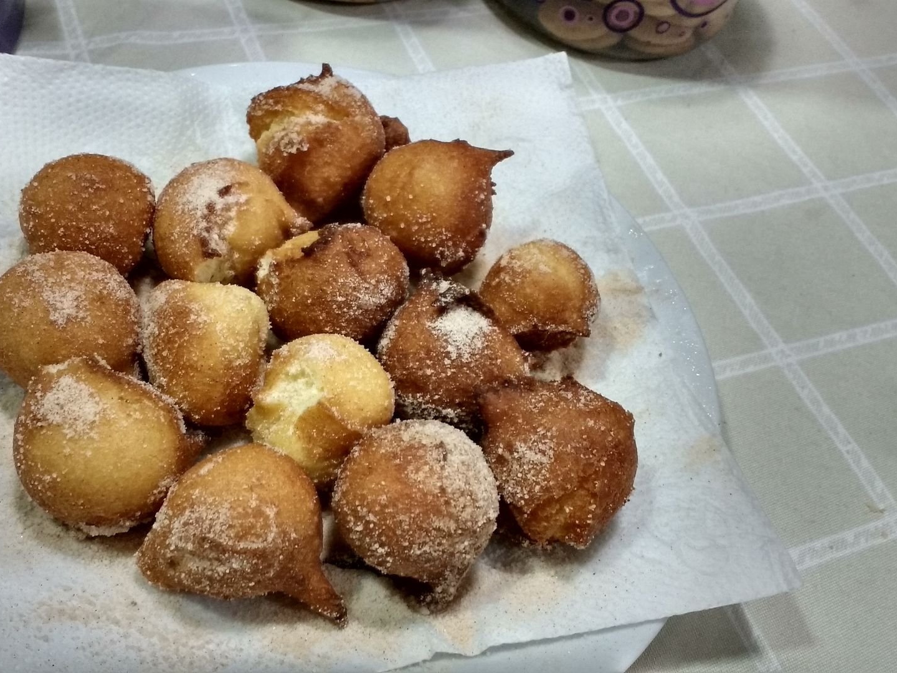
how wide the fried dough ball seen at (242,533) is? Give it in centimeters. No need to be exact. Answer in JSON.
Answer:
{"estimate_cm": 4}
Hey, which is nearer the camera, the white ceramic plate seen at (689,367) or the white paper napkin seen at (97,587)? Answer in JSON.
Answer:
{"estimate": "white paper napkin"}
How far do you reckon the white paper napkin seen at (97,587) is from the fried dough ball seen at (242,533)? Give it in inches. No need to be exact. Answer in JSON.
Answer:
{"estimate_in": 2}
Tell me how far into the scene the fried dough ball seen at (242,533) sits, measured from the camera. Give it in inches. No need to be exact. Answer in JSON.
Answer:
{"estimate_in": 10}
